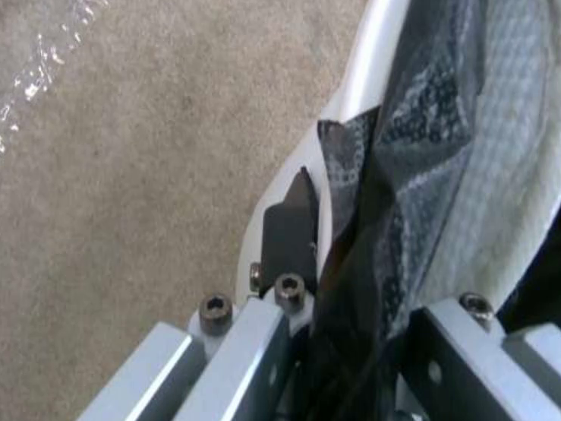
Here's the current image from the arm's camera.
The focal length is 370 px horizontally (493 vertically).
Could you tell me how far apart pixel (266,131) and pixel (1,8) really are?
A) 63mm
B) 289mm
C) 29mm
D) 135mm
B)
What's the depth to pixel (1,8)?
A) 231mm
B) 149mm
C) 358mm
C)
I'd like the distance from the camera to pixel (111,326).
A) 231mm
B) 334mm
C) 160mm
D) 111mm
B)
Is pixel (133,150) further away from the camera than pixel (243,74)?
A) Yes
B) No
B)
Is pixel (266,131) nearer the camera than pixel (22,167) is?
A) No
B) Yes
A)
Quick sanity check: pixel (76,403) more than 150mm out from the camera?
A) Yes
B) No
A)
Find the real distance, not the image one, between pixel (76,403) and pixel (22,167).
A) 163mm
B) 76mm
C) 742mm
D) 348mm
A)
